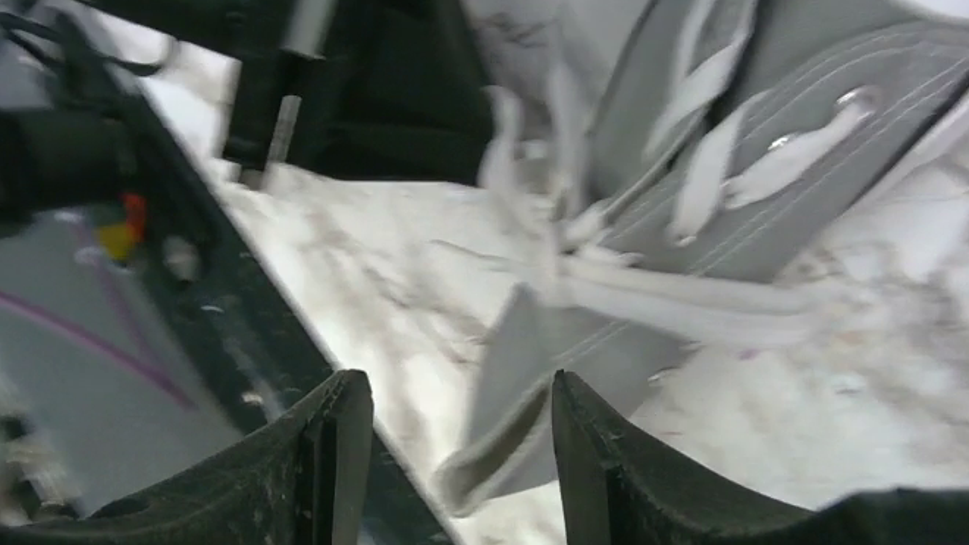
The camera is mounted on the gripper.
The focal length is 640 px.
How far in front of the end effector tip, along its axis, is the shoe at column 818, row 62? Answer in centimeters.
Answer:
Looks like 5.3 cm.
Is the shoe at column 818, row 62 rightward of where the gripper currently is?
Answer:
Yes
